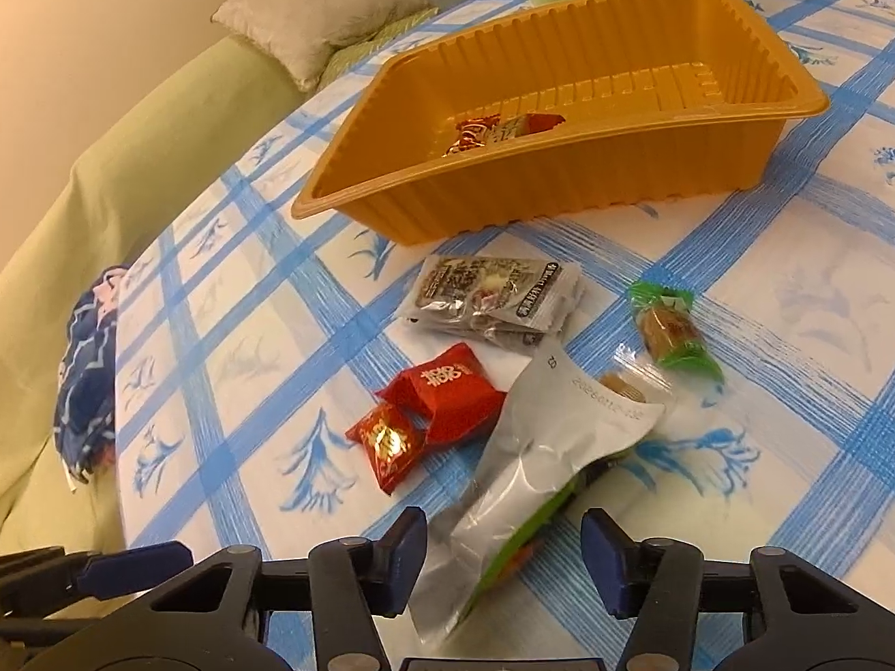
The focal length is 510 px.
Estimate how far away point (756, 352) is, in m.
0.186
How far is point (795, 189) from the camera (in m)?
0.218
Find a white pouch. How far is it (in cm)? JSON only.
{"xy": [538, 464], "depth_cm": 16.4}
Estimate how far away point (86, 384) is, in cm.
79.3
